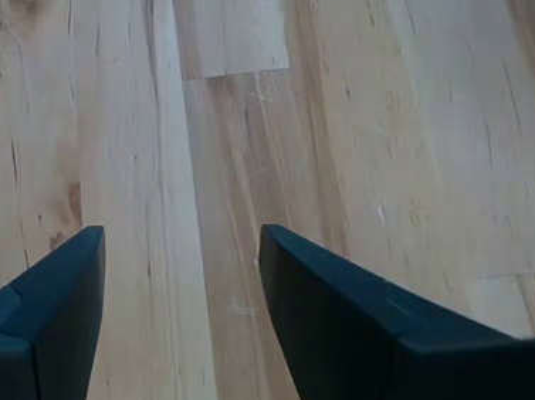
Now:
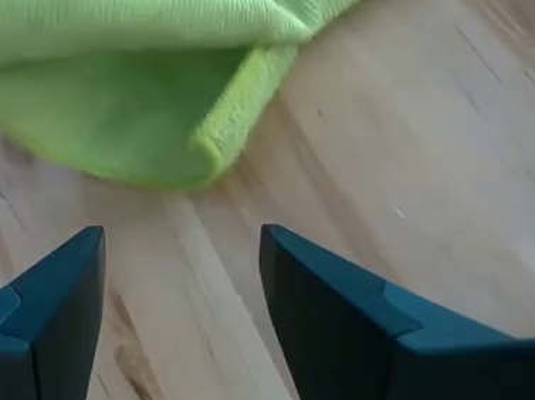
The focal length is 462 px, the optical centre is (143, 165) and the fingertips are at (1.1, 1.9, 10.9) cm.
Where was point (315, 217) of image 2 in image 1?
[302, 200]
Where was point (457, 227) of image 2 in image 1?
[426, 245]
